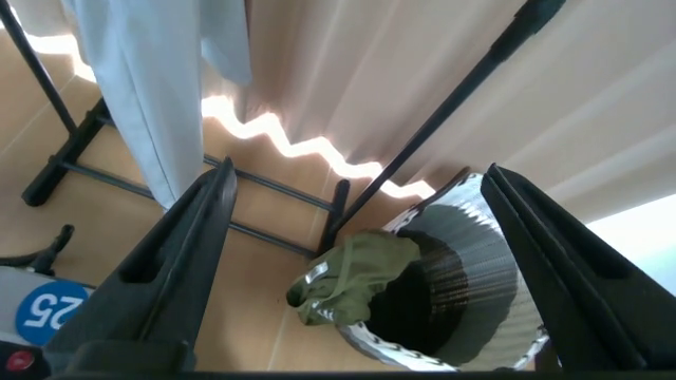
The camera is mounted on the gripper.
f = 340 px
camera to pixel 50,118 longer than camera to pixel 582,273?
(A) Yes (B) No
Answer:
A
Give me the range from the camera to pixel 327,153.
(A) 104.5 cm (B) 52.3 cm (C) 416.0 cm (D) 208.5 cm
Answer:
A
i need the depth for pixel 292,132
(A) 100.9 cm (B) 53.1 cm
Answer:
A
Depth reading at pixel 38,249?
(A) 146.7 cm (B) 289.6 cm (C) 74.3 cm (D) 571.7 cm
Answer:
C
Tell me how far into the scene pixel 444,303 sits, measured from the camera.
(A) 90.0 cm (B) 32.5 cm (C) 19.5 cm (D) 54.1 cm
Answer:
A
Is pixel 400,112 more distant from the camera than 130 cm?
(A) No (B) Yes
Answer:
A
